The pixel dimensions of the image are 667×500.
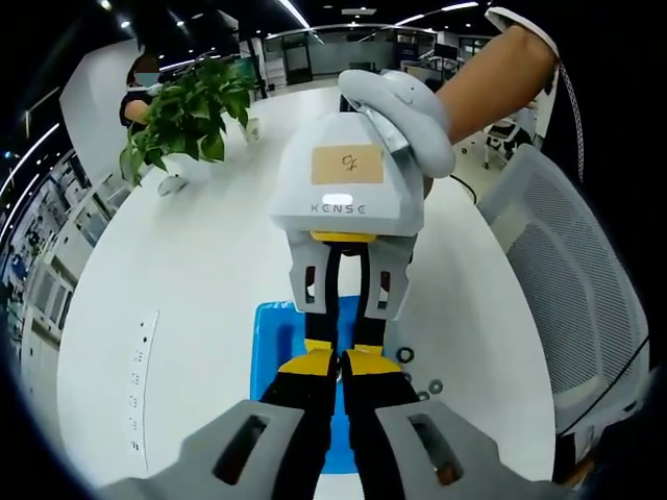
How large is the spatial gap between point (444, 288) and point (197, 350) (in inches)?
13.23

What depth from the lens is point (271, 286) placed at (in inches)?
11.17

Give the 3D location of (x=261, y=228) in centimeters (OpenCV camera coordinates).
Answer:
(-13.0, -3.7, 35.8)

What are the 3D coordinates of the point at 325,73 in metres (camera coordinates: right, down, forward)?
(-0.318, -4.748, 4.481)

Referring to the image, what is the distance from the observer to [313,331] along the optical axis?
0.152m

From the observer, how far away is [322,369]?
87mm

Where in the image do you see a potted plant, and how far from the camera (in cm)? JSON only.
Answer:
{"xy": [189, 116], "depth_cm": 31.7}

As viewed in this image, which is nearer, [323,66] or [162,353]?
[162,353]

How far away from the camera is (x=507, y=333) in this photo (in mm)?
201

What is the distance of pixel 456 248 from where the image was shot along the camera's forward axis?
0.294 metres

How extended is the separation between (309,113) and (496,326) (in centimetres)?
94.7

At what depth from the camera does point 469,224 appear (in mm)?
320

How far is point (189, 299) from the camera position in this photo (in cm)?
27.8

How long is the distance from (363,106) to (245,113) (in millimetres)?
545

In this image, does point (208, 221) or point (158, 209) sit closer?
point (208, 221)

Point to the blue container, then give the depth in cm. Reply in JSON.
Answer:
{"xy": [273, 345], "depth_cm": 21.6}

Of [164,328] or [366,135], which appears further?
[164,328]

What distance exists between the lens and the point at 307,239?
0.467 ft

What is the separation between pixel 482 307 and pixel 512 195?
0.216 metres
